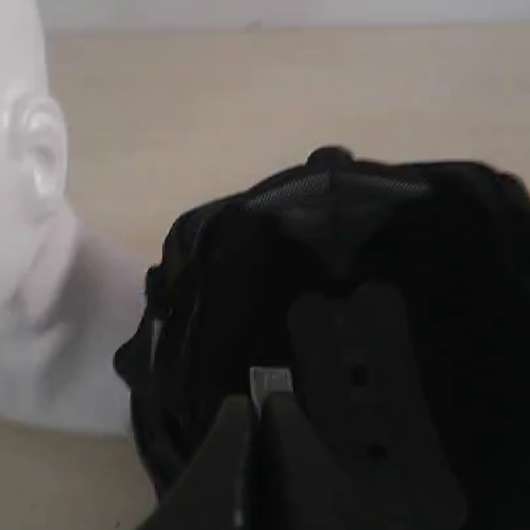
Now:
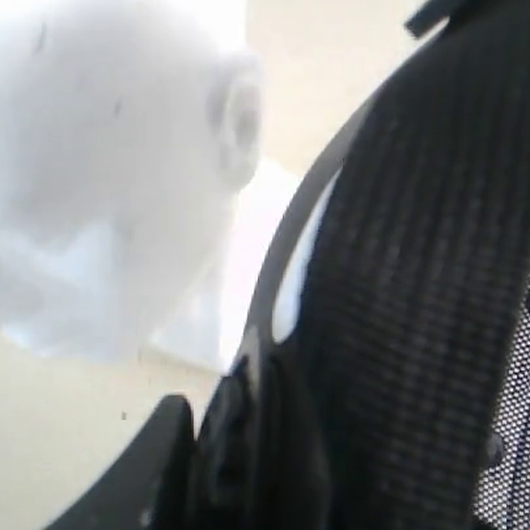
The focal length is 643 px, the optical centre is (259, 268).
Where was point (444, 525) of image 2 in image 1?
on the gripper
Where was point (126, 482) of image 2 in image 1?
on the gripper
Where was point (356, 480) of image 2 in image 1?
on the gripper
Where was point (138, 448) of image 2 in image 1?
on the gripper
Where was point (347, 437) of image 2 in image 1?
on the gripper
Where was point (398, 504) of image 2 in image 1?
on the gripper
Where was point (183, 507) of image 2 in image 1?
on the gripper
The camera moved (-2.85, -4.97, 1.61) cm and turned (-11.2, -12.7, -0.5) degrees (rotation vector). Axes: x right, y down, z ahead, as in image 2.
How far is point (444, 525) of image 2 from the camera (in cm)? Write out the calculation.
In image 1: it moves with the camera, so can't triangulate
Estimated depth ~ 6.7 cm
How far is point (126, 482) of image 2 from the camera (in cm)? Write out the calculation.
In image 1: it moves with the camera, so can't triangulate
Estimated depth ~ 8.6 cm
